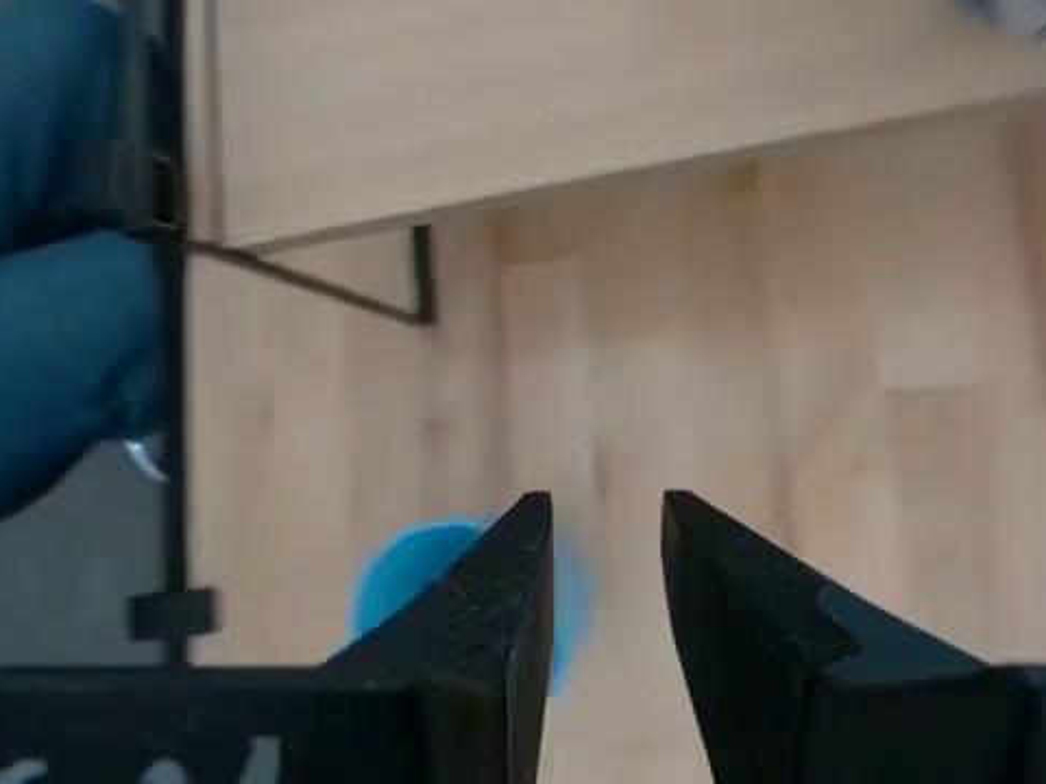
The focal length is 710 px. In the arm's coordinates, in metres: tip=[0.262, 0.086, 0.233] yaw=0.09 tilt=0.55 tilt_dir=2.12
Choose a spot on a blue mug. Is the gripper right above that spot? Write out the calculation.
Blue mug: pixel (430, 545)
Where the gripper would land: (705, 495)
Gap right in the picture ≈ -0.108 m
Gap up in the picture ≈ -0.020 m
Picture right, in the arm's axes = (cos(yaw), sin(yaw)) = (cos(0.09), sin(0.09)) = (0.996, 0.090)
Picture up, in the arm's axes = (-sin(yaw), cos(yaw)) = (-0.090, 0.996)
Move = gap right * picture right + gap up * picture up = -0.108 * (0.996, 0.090) + (-0.020) * (-0.090, 0.996) = (-0.106, -0.030) m
Target = tip + move = (0.262, 0.086) + (-0.106, -0.030) = (0.156, 0.056) m
Length of the move = sqrt((-0.106)^2 + (-0.030)^2) = 0.110 m
Lined up (within 0.02 m)? 0.110 >= 0.02, so no
